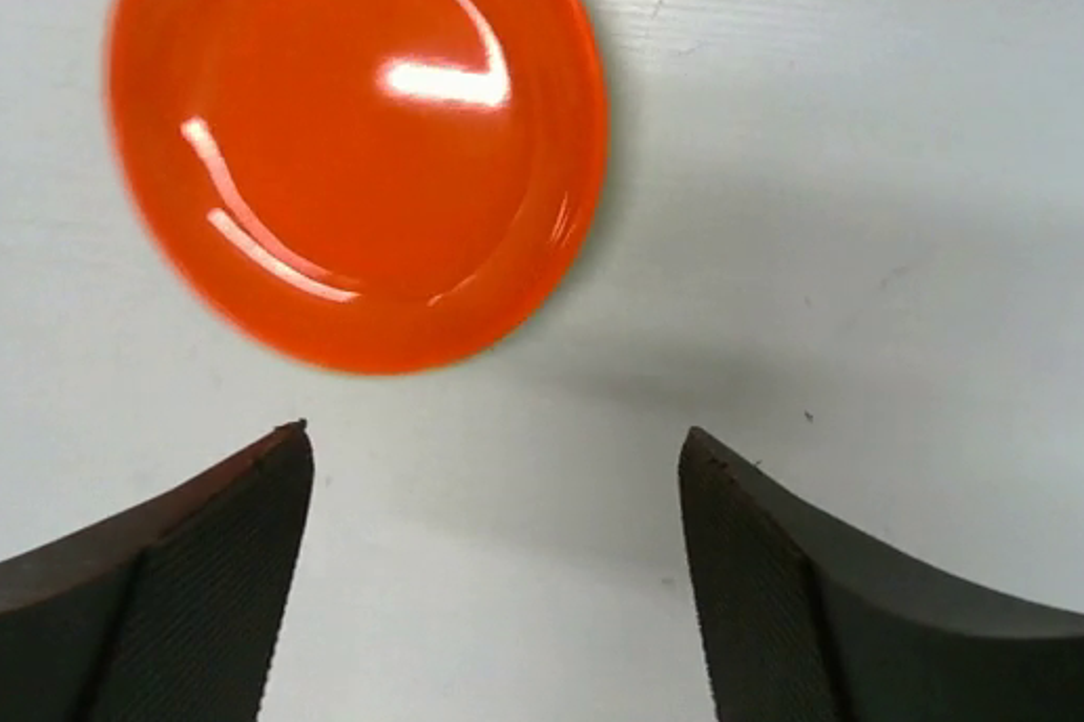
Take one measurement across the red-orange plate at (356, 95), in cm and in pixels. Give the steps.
Actual size ≈ 15.1 cm
Edges: (110, 104), (603, 104)
Size in the image = 603 - 110 = 493 px
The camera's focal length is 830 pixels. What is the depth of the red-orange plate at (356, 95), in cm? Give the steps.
Depth = focal length × actual size / size in the image = 830 × 15.1 / 493 = 25.4 cm
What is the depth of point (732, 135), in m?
0.236
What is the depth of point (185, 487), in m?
0.109
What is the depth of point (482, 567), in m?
0.299
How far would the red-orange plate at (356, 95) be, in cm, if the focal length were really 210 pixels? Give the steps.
Depth = focal length × actual size / size in the image = 210 × 15.1 / 493 = 6.4 cm
